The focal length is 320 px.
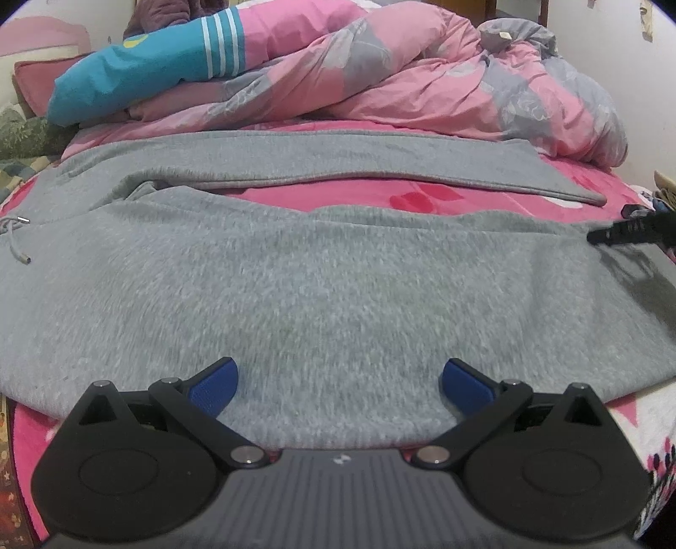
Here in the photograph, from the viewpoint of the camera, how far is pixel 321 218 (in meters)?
0.240

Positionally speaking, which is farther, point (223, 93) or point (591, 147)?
point (591, 147)

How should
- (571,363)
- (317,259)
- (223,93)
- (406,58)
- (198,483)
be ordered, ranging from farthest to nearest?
(406,58), (223,93), (317,259), (571,363), (198,483)

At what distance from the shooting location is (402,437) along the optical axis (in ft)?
0.365

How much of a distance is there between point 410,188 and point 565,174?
0.440 metres

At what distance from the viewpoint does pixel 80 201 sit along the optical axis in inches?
10.43

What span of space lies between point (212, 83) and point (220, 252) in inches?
18.57

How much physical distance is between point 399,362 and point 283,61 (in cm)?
57.6

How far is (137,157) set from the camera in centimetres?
37.0

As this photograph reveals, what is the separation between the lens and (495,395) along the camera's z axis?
9.4 centimetres

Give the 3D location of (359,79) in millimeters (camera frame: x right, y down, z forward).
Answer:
(42, -432, 546)

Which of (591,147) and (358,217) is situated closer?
(358,217)

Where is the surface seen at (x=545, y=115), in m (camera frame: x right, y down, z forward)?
(0.459, -0.388, 0.511)

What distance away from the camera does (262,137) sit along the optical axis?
443 mm

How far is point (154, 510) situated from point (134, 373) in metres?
0.108

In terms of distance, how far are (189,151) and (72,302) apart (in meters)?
0.310

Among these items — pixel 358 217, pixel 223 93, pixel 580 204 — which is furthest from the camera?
pixel 223 93

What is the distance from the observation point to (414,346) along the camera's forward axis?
15.6cm

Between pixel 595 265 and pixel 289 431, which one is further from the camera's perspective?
pixel 595 265

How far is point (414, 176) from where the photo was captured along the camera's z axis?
13.85 inches

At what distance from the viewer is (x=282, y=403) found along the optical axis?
124 mm

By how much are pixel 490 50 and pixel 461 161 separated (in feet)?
1.986

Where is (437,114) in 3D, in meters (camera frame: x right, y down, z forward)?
(0.198, -0.353, 0.545)
